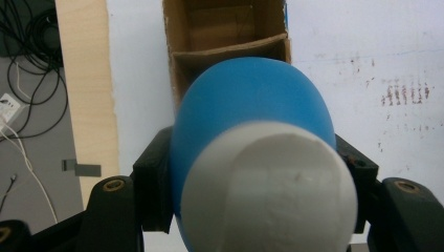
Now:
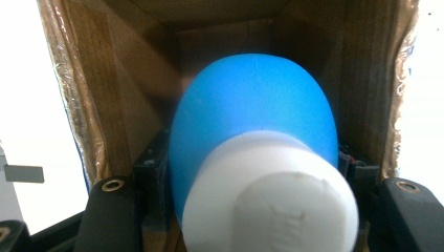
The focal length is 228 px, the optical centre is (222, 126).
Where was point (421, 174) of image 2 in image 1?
hidden
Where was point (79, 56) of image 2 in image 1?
[178, 90]
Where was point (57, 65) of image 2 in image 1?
[172, 94]
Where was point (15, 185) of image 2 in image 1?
[80, 179]
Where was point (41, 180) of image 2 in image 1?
[99, 174]
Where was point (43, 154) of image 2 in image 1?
[102, 156]
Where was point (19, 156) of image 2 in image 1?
[86, 158]
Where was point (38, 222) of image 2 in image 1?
hidden
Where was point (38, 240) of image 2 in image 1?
on the gripper
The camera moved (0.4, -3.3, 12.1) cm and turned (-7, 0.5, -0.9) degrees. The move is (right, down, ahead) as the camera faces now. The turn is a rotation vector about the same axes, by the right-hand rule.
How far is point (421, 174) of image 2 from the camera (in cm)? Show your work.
Same point in image 1: hidden, so can't triangulate
Depth ≈ 24.4 cm
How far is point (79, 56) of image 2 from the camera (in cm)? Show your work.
Same point in image 1: (178, 90)
Lens distortion: small
With the camera's turn undone = (178, 90) rotated by (7, -0.5, 0.9) degrees = (175, 60)
Shift in x = 175 − 79 = 96 px
Pixels from centre = 175 − 222 = -47 px
Depth = (focal length × move right − pixels from centre × move ahead) ÷ shift = (228 × 0.4 − (-47) × 12.1) ÷ 96 = (91.2 − (-568.7)) ÷ 96 = 659.9 ÷ 96 = 6.9 cm
